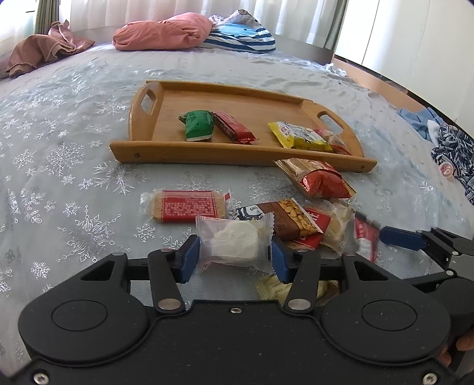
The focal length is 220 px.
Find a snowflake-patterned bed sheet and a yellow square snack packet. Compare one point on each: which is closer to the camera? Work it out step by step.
Snowflake-patterned bed sheet: pixel (70, 207), depth ≈ 16.0 cm
Yellow square snack packet: pixel (292, 136), depth ≈ 29.3 cm
Comparison: 16.0 < 29.3
Closer: snowflake-patterned bed sheet
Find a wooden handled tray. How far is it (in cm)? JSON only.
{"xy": [150, 131], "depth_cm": 26.6}
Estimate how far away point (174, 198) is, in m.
0.191
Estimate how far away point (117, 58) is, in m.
0.668
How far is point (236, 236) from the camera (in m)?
0.143
